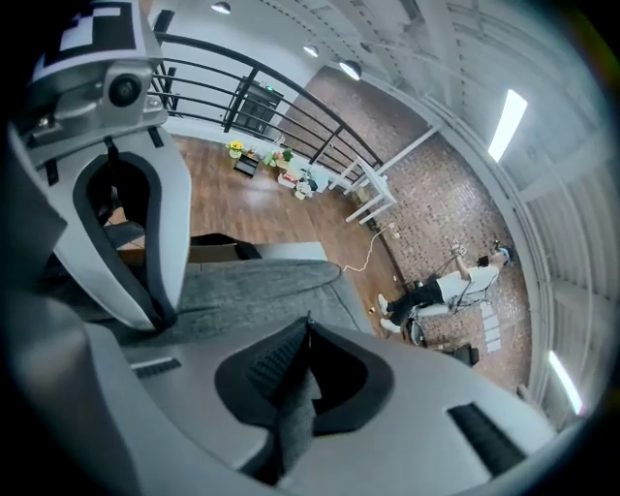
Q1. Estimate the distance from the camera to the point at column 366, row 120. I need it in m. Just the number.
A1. 2.96

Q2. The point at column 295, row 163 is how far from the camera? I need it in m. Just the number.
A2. 2.03

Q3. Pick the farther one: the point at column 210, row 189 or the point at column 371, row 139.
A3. point at column 371, row 139

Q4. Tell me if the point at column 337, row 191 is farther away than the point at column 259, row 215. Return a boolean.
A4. True

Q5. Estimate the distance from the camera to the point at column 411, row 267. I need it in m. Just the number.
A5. 2.62

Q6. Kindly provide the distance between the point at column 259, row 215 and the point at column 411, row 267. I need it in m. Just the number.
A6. 2.97

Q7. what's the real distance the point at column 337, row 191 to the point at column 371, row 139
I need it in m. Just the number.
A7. 1.85

